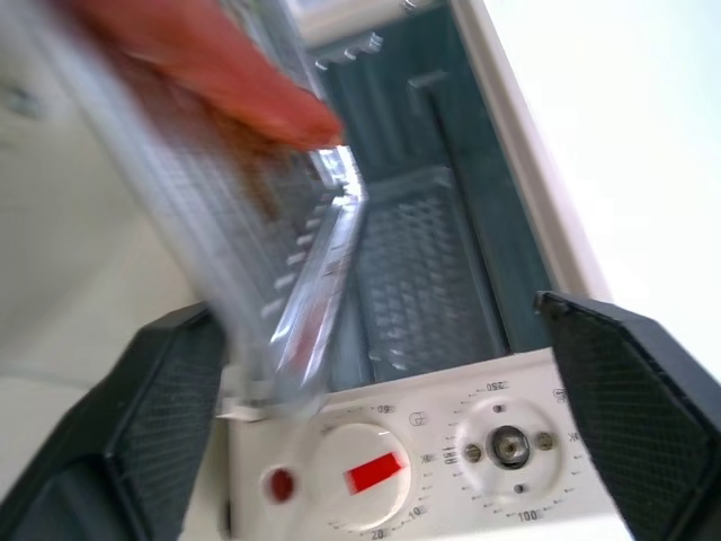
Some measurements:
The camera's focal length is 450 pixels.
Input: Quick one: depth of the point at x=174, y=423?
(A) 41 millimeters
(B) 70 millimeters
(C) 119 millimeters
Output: B
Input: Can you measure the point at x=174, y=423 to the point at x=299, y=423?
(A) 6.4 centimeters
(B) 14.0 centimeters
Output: B
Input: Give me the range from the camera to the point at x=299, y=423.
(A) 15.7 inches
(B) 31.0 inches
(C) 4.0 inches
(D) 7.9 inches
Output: D
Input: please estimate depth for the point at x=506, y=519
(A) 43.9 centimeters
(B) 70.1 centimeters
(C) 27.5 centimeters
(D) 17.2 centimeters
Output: D
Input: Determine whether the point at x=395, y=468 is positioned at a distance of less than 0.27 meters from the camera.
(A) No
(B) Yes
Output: B
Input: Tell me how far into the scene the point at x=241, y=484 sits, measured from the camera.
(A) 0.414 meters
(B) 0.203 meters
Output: B
